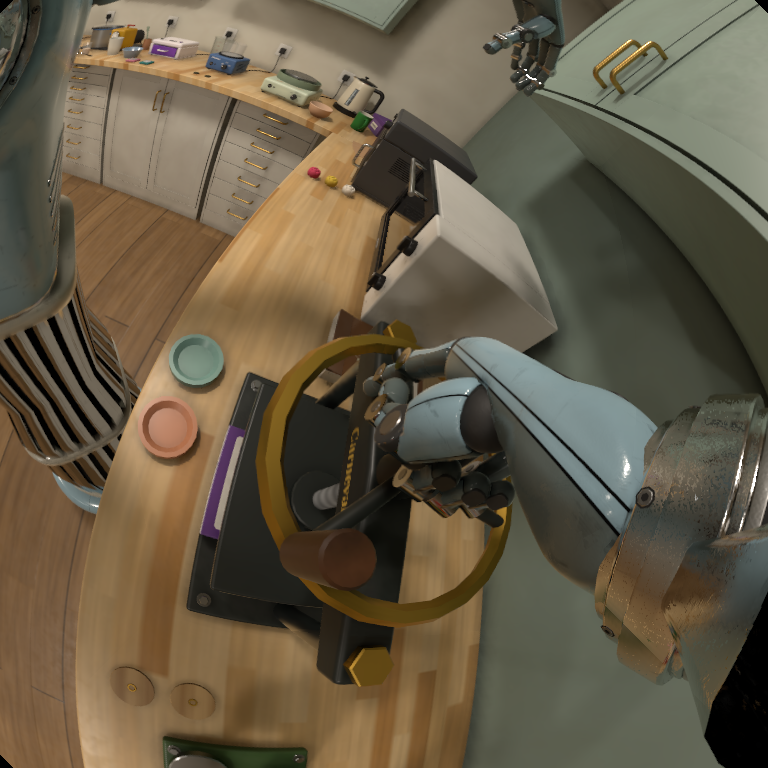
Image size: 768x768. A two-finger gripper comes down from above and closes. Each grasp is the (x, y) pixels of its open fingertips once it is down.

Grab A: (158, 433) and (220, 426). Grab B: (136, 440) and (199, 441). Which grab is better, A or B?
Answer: B

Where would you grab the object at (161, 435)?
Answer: [[136, 423], [197, 415]]

